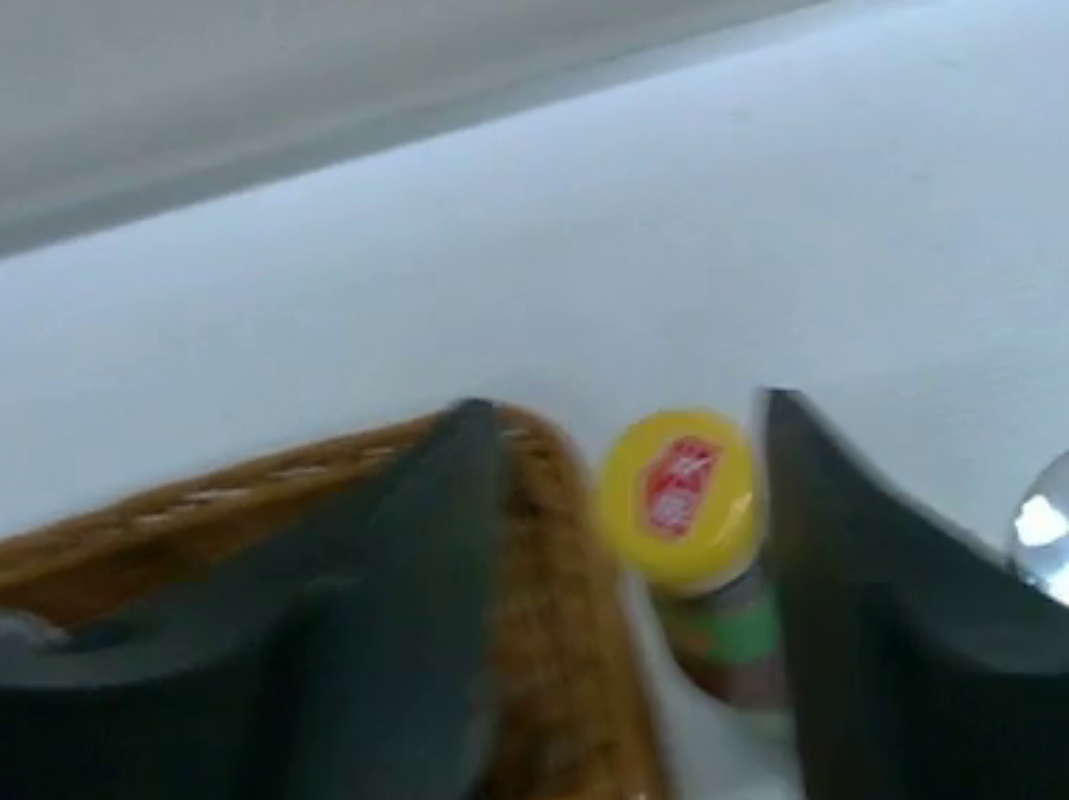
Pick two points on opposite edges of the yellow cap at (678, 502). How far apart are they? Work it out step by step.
Physical span ≈ 3.2 cm
Endpoints: (678, 411), (678, 589)
Span in the image = 589 − 411 = 178 px
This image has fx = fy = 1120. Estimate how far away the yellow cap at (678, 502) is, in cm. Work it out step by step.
Depth = focal length × physical span ÷ span in the image = 1120 × 3.2 ÷ 178 = 20.1 cm
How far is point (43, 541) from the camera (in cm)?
37.4
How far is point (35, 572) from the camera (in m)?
0.375
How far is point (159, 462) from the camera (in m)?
0.450
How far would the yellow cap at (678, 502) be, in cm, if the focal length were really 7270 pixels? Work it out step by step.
Depth = focal length × physical span ÷ span in the image = 7270 × 3.2 ÷ 178 = 130.7 cm
